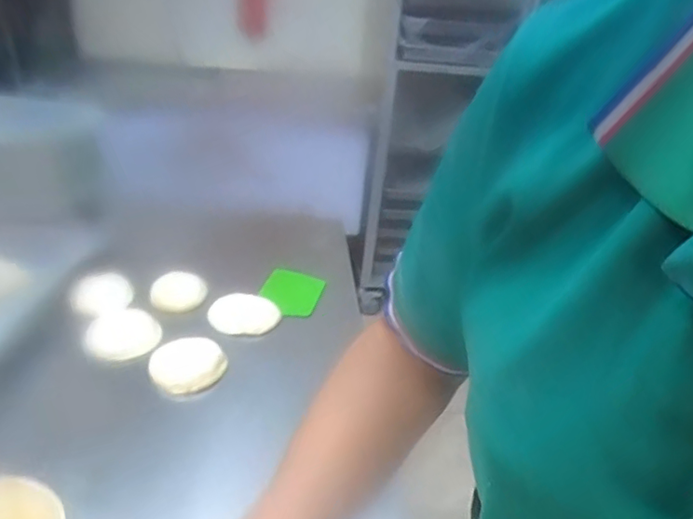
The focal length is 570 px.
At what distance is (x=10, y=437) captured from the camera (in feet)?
1.878

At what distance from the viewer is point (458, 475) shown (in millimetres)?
563

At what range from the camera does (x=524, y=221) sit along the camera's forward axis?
8.84 inches

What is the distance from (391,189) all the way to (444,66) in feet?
1.555

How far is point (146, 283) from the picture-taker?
1634 mm

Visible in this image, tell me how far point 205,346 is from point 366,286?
1542 mm

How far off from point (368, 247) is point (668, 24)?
1988mm

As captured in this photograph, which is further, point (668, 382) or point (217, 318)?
point (217, 318)

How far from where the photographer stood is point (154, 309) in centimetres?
80.6

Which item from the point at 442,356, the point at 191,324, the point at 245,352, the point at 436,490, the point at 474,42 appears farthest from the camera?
the point at 474,42

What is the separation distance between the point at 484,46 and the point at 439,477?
1.614 meters

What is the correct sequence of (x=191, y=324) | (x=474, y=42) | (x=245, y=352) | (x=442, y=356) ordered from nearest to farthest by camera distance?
(x=442, y=356) → (x=245, y=352) → (x=191, y=324) → (x=474, y=42)

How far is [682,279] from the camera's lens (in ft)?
0.522

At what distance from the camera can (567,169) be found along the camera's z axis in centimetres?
21.2

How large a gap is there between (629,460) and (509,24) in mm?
1911

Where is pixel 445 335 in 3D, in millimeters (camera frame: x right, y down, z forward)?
(55, 42, 320)

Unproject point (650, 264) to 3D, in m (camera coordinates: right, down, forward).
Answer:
(0.098, 0.002, 0.186)

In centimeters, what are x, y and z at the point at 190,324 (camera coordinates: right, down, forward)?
(-22.2, 9.2, 81.7)

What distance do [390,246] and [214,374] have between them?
5.256 ft

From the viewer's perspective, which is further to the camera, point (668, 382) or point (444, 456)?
point (444, 456)

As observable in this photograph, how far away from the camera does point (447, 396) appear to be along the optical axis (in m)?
0.423

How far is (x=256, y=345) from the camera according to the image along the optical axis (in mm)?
763

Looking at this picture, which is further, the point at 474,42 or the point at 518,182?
the point at 474,42
